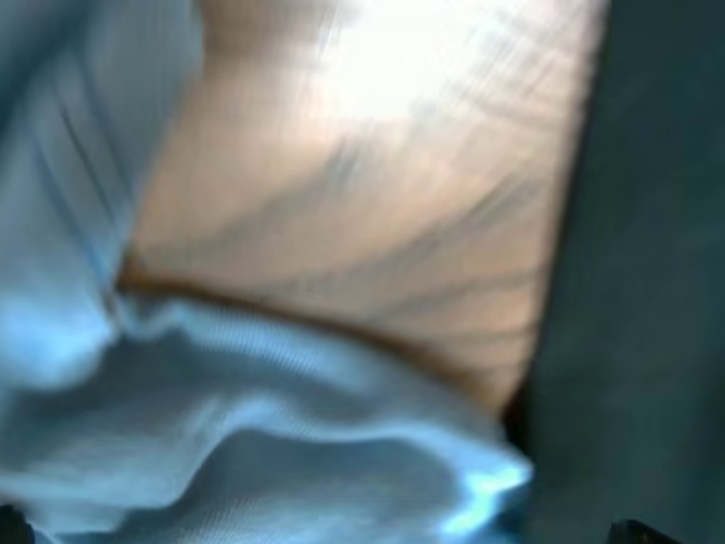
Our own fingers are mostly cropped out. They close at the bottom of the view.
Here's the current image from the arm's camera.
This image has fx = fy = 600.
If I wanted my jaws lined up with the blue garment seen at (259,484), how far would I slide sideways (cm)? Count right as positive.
-1
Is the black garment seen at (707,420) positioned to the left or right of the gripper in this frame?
right
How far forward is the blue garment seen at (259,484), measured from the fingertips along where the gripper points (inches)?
1
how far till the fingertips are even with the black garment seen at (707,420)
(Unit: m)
0.04
